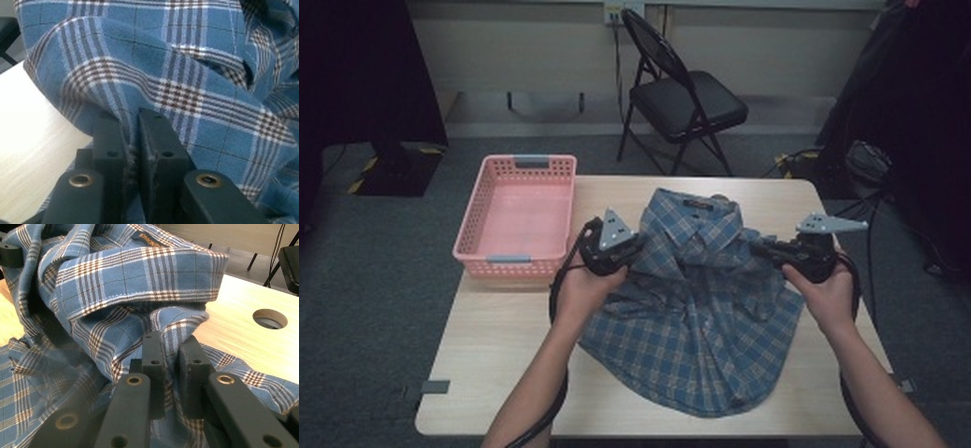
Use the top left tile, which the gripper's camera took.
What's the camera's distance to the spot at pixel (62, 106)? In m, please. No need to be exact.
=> ~0.14 meters
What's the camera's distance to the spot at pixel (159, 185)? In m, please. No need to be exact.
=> ~0.08 meters
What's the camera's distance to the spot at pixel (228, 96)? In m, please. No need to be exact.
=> ~0.13 meters
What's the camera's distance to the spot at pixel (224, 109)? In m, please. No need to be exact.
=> ~0.13 meters
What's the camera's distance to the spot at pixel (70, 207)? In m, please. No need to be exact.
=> ~0.06 meters
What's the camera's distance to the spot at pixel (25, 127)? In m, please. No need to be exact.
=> ~0.32 meters
